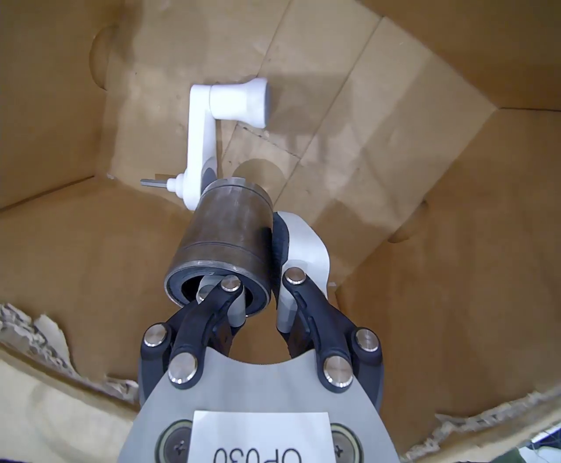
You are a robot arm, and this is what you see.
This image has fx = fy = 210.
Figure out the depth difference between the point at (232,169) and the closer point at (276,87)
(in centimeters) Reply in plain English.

The gap is 3.3 centimetres.

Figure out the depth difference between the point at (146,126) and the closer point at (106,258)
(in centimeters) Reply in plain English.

The gap is 3.2 centimetres.

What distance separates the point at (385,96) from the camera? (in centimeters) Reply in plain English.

It's about 14.8 centimetres away.

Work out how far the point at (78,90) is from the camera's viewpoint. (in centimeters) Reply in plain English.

About 14.4 centimetres.

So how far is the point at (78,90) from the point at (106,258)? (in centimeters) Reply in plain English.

About 12.5 centimetres, straight-line.

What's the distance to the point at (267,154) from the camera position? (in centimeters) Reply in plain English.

I'd estimate 17.8 centimetres.

